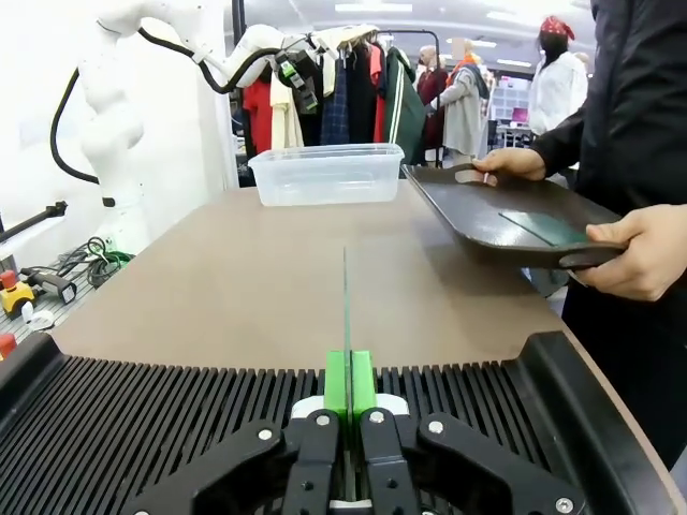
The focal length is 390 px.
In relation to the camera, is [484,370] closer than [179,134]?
Yes

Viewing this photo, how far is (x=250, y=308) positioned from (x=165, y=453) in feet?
0.698

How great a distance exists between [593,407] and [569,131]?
1.863 feet

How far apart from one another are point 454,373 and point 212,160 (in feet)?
6.553

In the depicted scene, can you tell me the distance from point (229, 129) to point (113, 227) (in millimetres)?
1516

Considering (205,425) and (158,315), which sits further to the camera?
(158,315)

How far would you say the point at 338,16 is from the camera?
4787 mm

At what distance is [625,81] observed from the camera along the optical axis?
355 mm

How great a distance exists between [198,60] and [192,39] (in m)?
0.062

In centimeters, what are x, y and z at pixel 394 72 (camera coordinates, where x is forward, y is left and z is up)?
(171.8, -24.4, 94.8)

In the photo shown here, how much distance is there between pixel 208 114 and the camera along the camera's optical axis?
1904mm

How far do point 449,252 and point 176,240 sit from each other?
18.05 inches

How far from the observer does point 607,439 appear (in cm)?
16.9

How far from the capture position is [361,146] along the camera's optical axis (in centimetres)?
92.5

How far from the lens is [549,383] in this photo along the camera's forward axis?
0.232 metres

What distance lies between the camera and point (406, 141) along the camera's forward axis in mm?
1808

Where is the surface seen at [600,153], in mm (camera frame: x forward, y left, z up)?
(440, -355, 157)

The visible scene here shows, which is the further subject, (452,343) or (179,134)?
(179,134)

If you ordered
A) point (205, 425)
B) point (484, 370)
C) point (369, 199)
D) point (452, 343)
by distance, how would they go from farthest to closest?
point (369, 199) > point (452, 343) > point (484, 370) > point (205, 425)

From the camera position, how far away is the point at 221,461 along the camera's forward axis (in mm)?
84

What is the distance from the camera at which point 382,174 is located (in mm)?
764

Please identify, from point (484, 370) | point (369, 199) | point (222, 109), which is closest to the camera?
point (484, 370)

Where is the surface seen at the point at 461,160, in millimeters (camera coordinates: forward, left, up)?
(3135, -999, 911)
